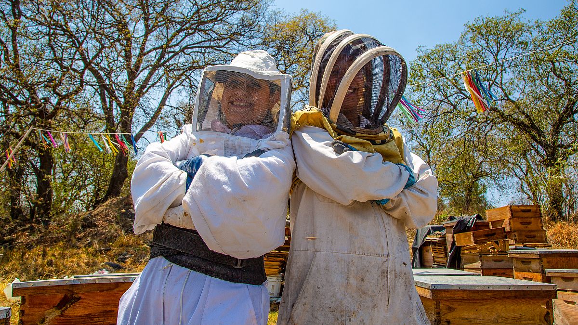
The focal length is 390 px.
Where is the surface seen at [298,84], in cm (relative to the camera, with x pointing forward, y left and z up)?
(1259, -32, 255)

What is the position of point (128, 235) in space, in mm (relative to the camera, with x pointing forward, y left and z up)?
(10148, 4202, -1915)

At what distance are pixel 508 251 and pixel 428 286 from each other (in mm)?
4446

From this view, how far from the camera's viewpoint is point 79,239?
9.98 m

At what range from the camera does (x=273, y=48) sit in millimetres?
13398

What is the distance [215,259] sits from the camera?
1.60m

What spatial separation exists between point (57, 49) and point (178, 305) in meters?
11.5

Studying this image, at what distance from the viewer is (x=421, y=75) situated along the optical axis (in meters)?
14.6

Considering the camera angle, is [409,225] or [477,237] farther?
[477,237]

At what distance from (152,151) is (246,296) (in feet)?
2.45

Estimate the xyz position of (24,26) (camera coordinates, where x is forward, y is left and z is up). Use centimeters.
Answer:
(1032, 704, 363)

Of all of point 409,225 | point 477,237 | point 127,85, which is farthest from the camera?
point 127,85

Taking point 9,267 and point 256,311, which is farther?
point 9,267

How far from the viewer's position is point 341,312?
176cm

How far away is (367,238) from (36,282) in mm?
2085

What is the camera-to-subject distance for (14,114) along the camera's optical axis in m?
9.38

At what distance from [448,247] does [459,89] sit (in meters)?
8.37

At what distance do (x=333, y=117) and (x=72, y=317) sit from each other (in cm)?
213

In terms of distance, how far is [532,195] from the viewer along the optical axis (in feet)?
46.6

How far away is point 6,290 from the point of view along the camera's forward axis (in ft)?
11.9

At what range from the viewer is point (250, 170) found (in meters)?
1.54

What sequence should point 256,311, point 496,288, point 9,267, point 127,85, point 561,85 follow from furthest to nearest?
point 561,85, point 127,85, point 9,267, point 496,288, point 256,311

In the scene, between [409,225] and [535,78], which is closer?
[409,225]
